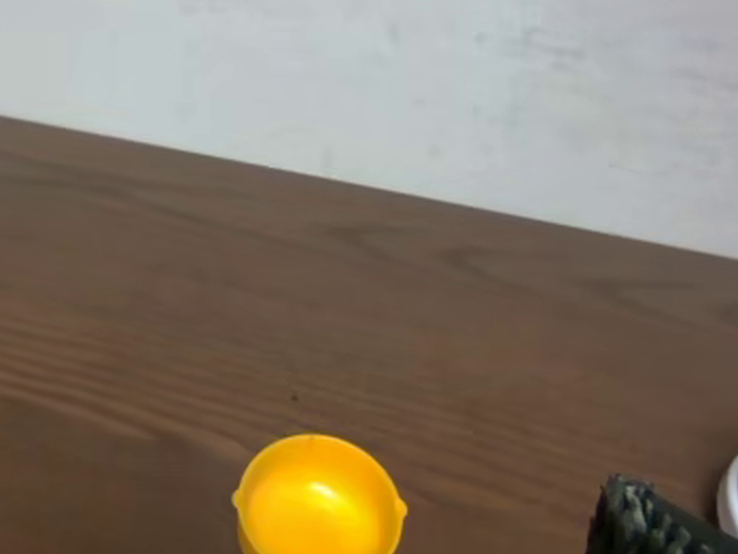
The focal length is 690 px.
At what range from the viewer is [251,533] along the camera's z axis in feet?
0.909

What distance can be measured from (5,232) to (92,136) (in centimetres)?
18.6

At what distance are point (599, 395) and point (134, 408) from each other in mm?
257

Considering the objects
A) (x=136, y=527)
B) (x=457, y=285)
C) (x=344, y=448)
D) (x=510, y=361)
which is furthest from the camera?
(x=457, y=285)

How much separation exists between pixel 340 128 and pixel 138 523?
1.349 feet

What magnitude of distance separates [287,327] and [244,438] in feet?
0.312

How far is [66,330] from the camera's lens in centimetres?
36.1

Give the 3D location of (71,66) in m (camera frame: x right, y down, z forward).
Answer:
(-0.266, -0.188, 0.584)

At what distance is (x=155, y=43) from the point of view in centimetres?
57.2

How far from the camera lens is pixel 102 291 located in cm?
39.7

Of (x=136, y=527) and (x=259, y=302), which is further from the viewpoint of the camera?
(x=259, y=302)

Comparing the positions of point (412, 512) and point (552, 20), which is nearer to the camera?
point (412, 512)

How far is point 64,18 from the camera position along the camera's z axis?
564 mm

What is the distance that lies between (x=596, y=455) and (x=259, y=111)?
0.393 m

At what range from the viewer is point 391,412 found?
1.181 ft

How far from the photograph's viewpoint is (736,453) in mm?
391

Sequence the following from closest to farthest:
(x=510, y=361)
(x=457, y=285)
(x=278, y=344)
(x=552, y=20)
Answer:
(x=278, y=344) < (x=510, y=361) < (x=457, y=285) < (x=552, y=20)

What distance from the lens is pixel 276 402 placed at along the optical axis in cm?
34.8

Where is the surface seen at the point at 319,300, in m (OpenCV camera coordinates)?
(-0.033, 0.015, 0.437)

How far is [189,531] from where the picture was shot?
272 millimetres

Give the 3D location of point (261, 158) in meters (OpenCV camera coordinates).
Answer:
(-0.099, -0.108, 0.621)

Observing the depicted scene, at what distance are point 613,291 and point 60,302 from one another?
0.378m

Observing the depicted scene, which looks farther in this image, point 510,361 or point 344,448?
point 510,361
